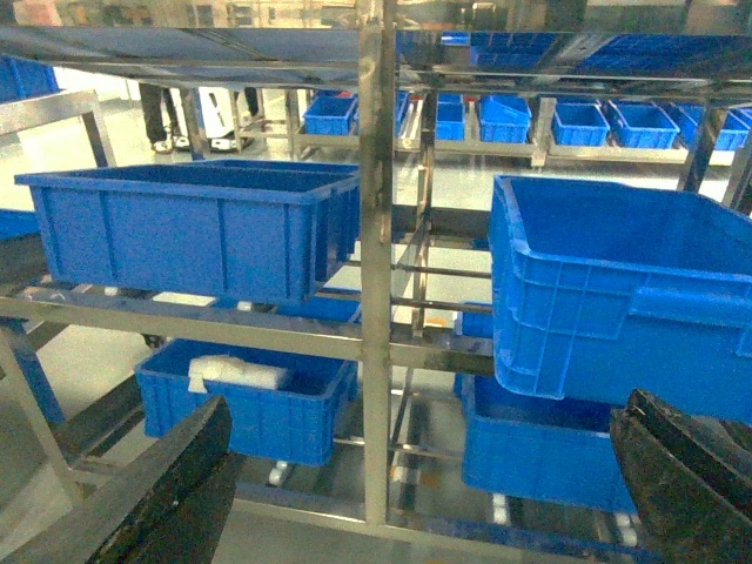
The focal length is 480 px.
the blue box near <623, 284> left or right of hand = Right.
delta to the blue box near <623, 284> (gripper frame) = 21.2 cm right / 14.5 cm down / 30.5 cm forward.
